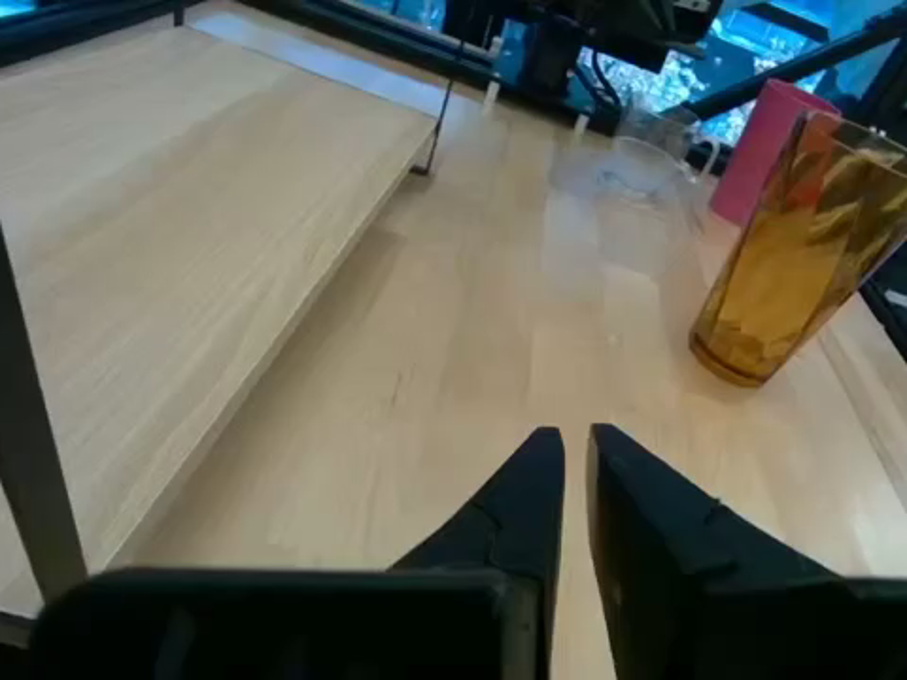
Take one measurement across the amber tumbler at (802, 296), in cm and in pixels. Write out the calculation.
True size ≈ 16.7 cm
Endpoints: (758, 384), (882, 138)
Apparent size = sqrt((882 - 758)^2 + (384 - 138)^2) = 275 px
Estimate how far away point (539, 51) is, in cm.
67.8
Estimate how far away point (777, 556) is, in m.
0.060
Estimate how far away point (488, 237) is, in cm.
45.0
